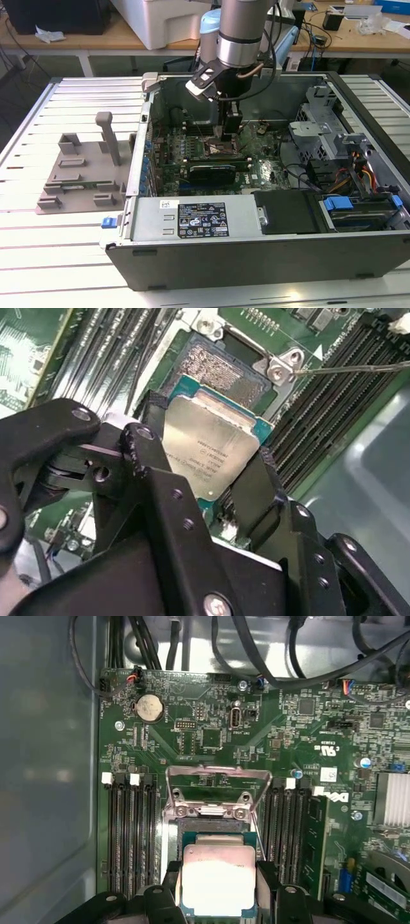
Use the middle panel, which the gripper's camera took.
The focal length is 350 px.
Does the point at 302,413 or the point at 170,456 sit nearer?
the point at 170,456

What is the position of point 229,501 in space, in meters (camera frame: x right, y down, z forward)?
(0.016, 0.025, 0.229)

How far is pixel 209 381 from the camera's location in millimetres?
192

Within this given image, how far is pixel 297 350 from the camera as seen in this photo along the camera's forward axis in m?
0.189

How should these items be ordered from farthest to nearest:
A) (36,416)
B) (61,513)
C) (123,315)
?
(61,513) → (123,315) → (36,416)

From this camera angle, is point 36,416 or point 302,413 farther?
point 302,413

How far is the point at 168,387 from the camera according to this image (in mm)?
192

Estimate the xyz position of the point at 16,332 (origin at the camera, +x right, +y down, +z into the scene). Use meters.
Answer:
(-0.098, -0.068, 0.174)

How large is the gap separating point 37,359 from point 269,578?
6.45 inches

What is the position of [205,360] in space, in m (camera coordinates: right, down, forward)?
(0.000, -0.054, 0.187)

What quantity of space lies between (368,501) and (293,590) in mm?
123

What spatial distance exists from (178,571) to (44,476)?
5.4 cm

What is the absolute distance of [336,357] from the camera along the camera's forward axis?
0.191m

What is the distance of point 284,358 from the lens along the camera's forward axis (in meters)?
0.192

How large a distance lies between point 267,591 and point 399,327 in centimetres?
15.1

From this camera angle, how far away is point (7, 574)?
0.205 feet

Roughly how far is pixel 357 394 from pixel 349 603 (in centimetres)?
13.0

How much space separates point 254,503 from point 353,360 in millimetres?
107

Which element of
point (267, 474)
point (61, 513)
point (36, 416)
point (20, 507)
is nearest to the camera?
point (20, 507)

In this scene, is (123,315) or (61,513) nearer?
(123,315)

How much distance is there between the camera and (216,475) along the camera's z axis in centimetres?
15.7

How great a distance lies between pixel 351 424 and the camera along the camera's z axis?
0.683ft

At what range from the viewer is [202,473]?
6.12 inches
